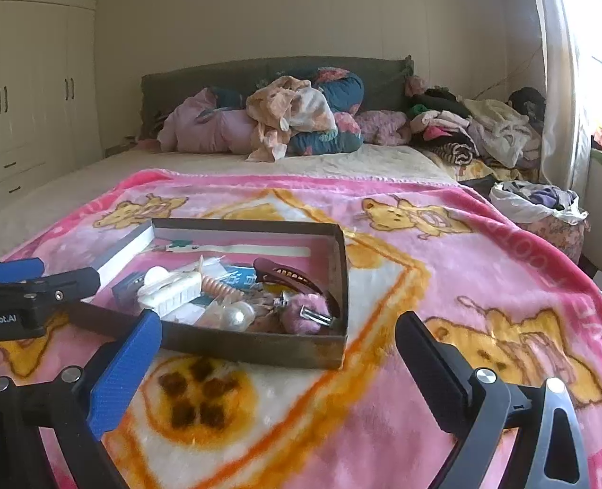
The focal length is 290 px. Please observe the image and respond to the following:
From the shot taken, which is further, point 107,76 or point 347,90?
point 107,76

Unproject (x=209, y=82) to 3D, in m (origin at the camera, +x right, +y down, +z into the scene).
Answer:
(-0.672, -1.223, 1.870)

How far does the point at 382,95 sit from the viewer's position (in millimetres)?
1771

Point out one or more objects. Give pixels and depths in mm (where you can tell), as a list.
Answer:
- wardrobe (11, 102)
- box (257, 348): 219 mm
- pearl bead (238, 315): 230 mm

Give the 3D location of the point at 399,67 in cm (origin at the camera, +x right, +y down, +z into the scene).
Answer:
(74.1, -126.3, 173.9)

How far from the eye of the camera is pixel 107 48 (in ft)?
6.19

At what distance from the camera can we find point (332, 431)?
0.573 feet

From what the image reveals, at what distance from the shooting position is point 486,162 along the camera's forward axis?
137.0 centimetres

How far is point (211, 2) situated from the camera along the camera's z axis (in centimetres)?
171.0

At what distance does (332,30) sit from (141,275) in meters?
2.29

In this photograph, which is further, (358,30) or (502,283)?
(358,30)

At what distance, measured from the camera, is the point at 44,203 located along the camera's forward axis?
0.73 m

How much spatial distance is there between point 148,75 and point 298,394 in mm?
2649

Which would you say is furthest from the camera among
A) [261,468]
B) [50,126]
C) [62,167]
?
[62,167]

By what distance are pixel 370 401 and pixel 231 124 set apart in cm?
129.2

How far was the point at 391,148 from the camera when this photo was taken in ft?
4.68

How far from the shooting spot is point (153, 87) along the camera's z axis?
1.92 m

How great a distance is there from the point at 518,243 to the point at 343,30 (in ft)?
7.02
